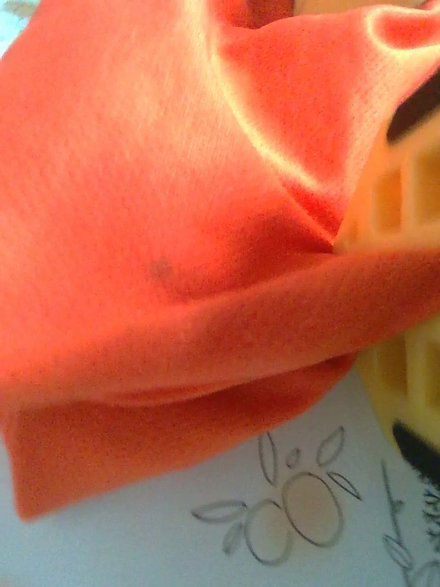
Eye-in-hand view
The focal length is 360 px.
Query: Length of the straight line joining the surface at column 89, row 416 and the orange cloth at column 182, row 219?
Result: 48 mm
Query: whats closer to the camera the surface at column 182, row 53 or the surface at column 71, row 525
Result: the surface at column 71, row 525
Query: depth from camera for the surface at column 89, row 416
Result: 70 mm
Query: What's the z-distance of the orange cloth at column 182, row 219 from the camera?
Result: 87 mm
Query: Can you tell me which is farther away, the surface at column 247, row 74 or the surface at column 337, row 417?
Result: the surface at column 247, row 74
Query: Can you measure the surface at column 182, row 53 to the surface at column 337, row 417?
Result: 106 mm
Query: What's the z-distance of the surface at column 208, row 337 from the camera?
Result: 69 mm
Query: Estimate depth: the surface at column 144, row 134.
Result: 91 mm
